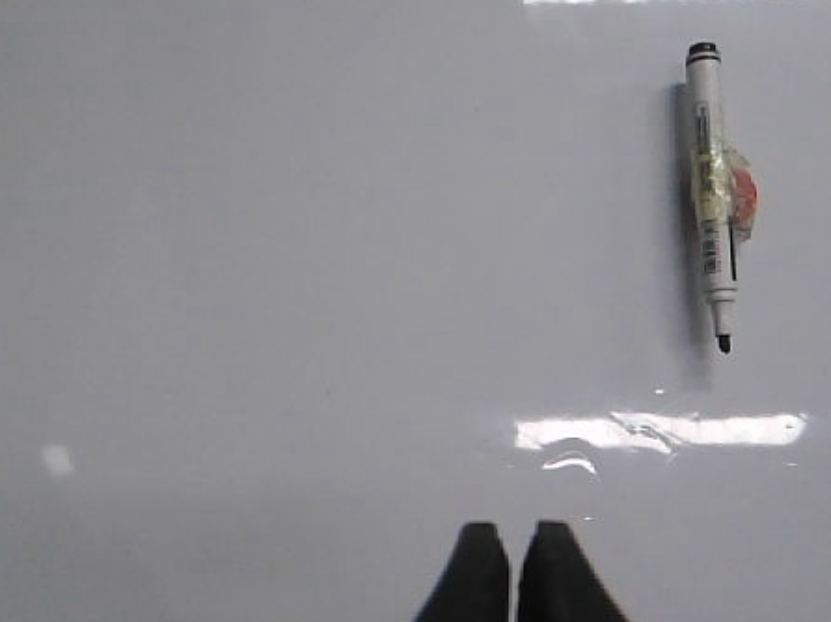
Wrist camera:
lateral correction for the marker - right
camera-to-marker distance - 39.4 cm
